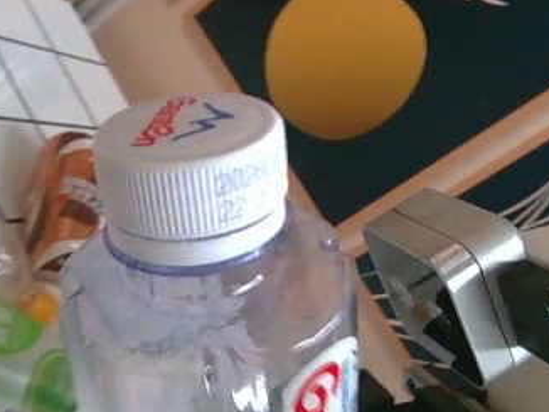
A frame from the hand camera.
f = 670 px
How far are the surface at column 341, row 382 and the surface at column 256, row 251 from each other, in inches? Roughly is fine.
1 inch.
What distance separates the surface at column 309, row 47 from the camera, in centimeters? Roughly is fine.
77 centimeters.
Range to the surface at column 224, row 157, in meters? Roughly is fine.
0.10 meters.
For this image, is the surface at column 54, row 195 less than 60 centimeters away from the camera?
Yes.
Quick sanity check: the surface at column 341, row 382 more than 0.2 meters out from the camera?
No.
